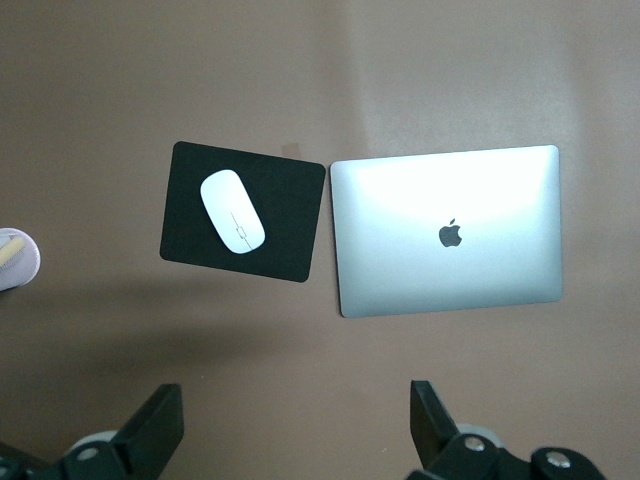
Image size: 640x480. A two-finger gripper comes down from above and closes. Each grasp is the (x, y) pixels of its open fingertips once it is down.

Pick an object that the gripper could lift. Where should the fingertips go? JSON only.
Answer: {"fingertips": [[208, 223], [259, 199]]}

